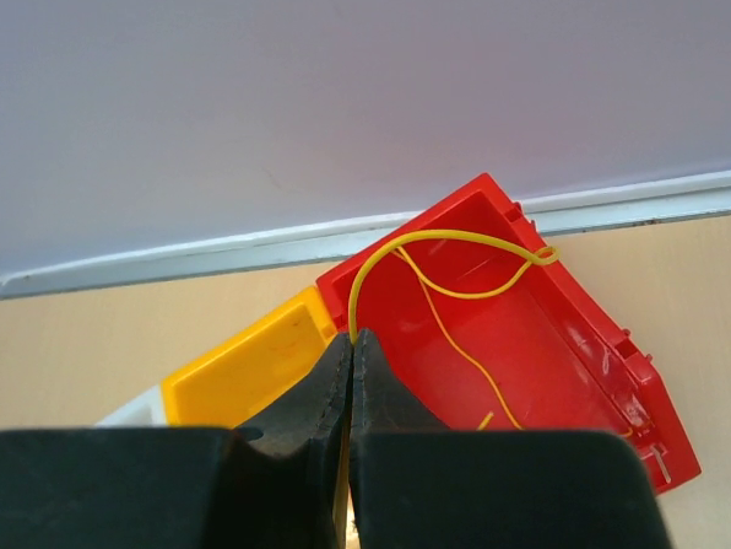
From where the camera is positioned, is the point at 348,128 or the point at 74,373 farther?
the point at 74,373

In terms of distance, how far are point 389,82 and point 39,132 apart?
242 millimetres

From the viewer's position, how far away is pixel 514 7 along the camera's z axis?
221 millimetres

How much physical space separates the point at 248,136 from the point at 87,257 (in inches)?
11.90

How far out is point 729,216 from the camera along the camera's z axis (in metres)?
0.289

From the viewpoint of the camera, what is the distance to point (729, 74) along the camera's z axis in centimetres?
24.6

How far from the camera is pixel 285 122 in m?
0.305

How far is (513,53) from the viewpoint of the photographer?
24.5 cm

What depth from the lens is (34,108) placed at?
0.308 m

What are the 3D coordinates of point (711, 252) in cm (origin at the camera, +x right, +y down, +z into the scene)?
(20.9, -1.3, 28.5)

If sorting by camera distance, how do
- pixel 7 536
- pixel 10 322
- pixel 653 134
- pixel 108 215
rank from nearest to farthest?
pixel 7 536
pixel 653 134
pixel 108 215
pixel 10 322

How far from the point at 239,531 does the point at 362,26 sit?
0.806 ft

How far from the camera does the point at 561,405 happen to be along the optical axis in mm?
281

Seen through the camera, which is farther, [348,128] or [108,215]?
[108,215]

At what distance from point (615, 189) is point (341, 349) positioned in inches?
11.04

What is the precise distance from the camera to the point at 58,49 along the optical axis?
0.263m

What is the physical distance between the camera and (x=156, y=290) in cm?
46.0

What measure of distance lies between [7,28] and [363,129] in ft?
0.638

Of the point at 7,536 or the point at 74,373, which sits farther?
the point at 74,373

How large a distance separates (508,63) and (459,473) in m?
0.260

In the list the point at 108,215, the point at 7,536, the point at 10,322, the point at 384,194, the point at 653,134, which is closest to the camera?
the point at 7,536

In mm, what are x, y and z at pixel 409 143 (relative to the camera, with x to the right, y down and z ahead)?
(28, -85, 315)

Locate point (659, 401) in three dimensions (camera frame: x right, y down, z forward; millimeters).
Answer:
(127, 54, 204)
